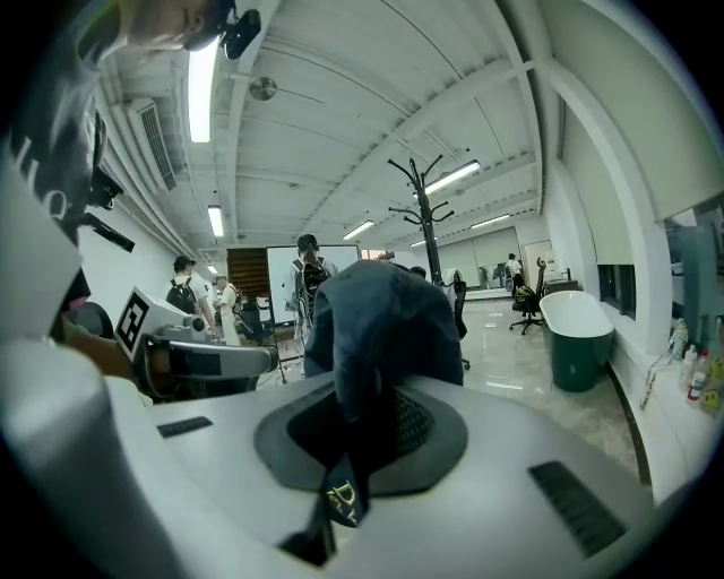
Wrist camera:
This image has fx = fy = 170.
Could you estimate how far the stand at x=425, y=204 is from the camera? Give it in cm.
81.3 cm
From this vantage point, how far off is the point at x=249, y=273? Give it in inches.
185.4 in
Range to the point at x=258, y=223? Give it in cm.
357.5 cm
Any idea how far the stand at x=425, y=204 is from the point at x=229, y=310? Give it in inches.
134.7 in
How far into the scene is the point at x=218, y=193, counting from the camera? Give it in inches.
83.4 in
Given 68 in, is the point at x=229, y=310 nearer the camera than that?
no
